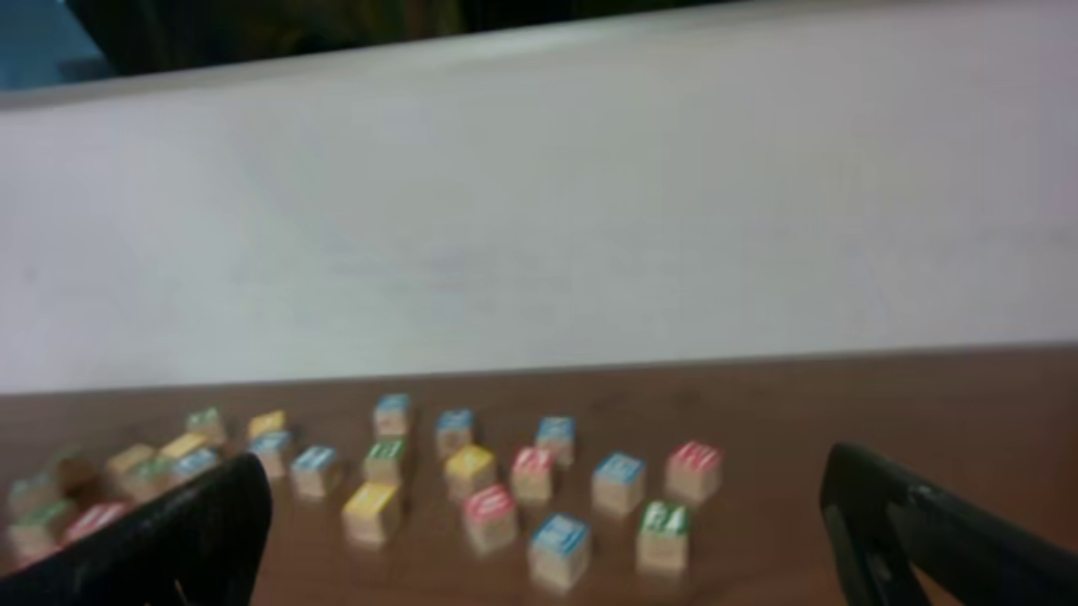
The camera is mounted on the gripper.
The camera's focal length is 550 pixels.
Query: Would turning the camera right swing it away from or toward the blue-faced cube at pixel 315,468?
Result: Away from.
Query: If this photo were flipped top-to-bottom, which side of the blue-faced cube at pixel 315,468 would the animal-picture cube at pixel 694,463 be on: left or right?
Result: Right.
